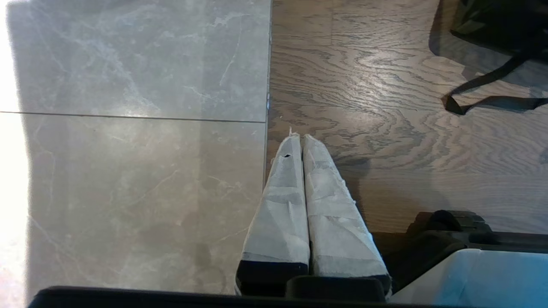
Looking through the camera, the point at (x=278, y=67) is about 58.4 cm away.
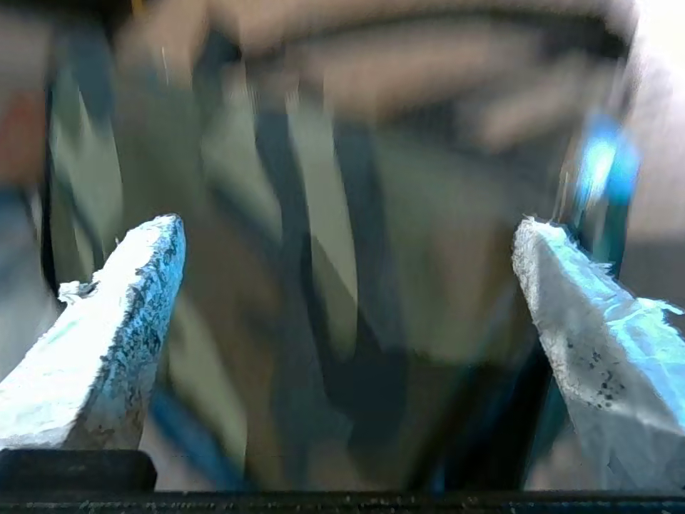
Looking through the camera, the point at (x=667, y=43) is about 24.1 cm away.
